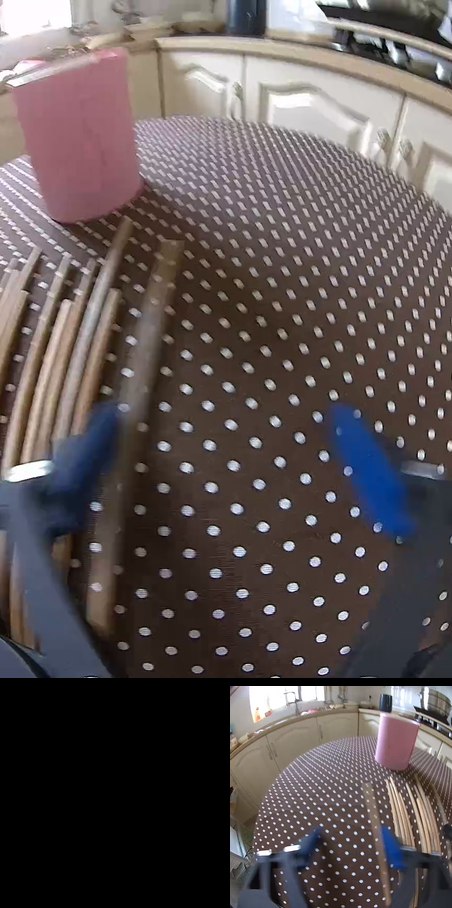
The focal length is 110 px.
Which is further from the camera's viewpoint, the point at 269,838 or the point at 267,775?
the point at 267,775

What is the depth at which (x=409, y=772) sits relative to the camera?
19.5cm

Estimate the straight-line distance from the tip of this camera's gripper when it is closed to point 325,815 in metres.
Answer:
0.04

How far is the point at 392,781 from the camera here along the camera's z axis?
0.17 m

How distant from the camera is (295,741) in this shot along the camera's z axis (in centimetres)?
73.8

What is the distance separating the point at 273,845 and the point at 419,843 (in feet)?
0.66

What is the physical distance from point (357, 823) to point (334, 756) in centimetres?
18.1

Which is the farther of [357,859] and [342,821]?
[342,821]

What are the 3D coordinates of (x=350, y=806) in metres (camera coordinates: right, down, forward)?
(0.014, 0.014, 0.149)

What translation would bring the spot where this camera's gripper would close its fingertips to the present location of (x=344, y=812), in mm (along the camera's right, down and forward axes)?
(-7, -17, 14)

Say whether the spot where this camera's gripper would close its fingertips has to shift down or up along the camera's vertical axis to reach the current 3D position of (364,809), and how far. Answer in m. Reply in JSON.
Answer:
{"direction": "up", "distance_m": 0.021}

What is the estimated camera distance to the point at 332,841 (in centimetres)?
11.8

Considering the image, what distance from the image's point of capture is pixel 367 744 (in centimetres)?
29.1

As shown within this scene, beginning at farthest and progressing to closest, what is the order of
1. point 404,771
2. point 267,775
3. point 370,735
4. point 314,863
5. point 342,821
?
1. point 370,735
2. point 267,775
3. point 404,771
4. point 342,821
5. point 314,863

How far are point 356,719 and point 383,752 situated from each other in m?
0.97

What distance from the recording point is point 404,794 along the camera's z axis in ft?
0.51

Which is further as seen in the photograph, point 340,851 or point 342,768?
point 342,768

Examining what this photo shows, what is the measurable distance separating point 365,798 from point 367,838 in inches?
2.43

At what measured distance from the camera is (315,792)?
171 millimetres

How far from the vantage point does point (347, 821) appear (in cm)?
13.4

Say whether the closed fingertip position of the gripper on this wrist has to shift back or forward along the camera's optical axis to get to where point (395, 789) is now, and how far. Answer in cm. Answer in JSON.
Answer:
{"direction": "forward", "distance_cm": 3.2}

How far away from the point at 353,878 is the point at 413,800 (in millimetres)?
145

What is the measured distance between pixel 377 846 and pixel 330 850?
5.6cm

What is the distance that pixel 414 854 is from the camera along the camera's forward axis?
5.8 centimetres

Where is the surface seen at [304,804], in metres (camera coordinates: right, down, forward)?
(-0.056, 0.011, 0.157)

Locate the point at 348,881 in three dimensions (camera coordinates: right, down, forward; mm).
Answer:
(6, 91, 86)

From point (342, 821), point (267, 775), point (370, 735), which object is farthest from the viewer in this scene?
point (370, 735)
